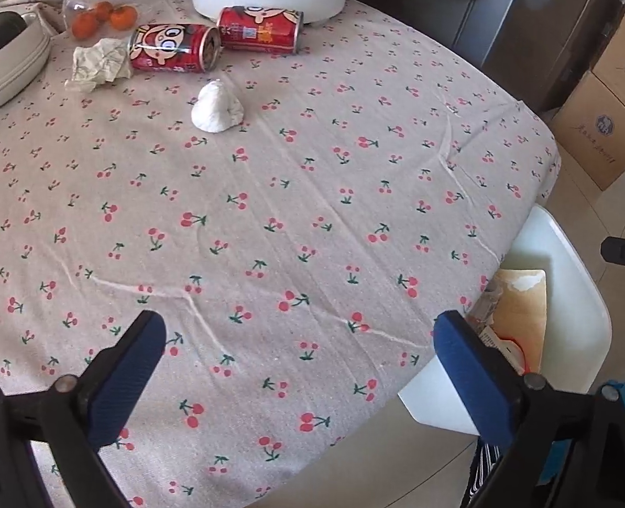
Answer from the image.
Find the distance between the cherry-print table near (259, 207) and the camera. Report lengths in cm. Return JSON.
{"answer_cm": 21.7}
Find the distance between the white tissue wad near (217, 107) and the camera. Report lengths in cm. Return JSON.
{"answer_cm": 22.1}
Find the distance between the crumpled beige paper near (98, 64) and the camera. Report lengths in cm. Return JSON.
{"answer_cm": 22.5}
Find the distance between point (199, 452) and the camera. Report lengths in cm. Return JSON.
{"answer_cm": 14.2}
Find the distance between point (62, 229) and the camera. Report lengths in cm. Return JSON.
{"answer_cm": 18.4}
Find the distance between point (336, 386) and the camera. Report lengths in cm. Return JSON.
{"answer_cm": 17.1}
